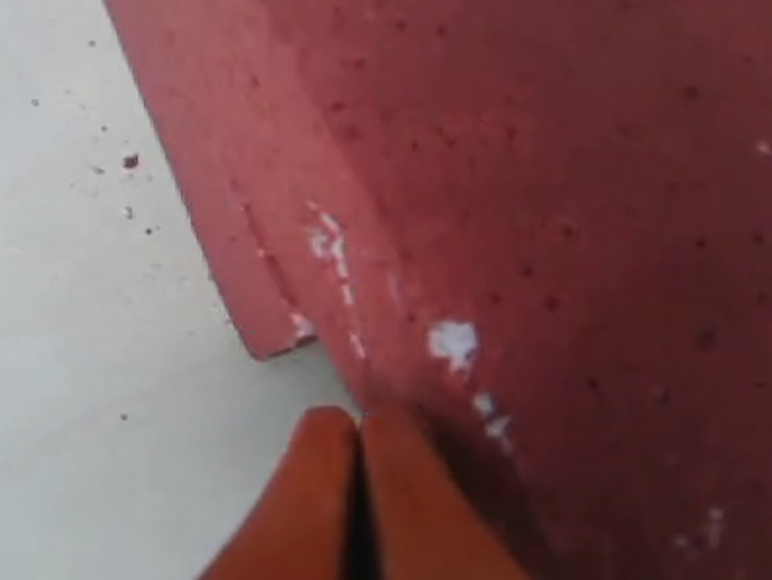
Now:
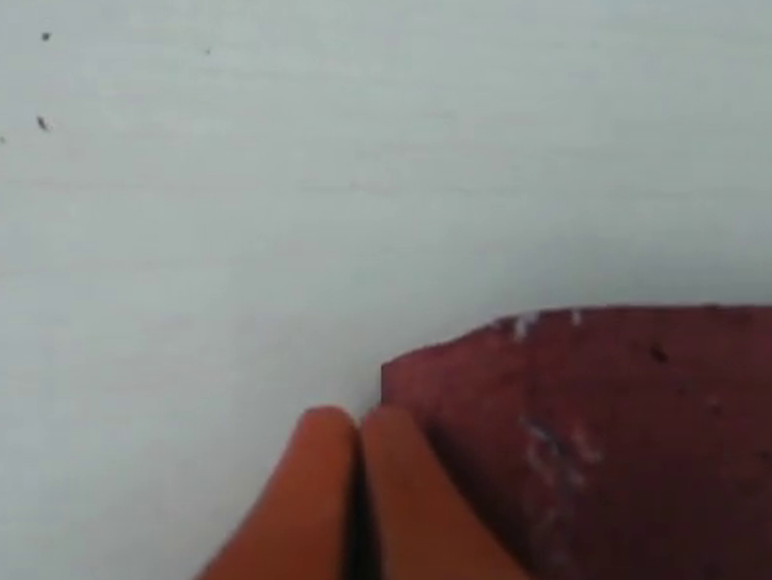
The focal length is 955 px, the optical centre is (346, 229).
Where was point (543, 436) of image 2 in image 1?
moved
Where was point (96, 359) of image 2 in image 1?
out of view
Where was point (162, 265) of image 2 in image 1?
out of view
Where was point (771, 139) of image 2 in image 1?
out of view
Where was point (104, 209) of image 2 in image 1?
out of view
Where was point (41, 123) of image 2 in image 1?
out of view
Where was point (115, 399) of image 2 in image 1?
out of view
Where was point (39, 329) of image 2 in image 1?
out of view
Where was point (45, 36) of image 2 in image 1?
out of view
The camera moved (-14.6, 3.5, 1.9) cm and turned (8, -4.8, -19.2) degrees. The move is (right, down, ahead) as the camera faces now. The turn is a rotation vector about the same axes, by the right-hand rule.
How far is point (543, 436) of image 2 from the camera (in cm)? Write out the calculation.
Same point in image 1: it moved, so can't triangulate
Depth ≈ 9.6 cm
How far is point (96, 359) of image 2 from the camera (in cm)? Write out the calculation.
Same point in image 1: out of view, so can't triangulate
Depth ≈ 13.0 cm
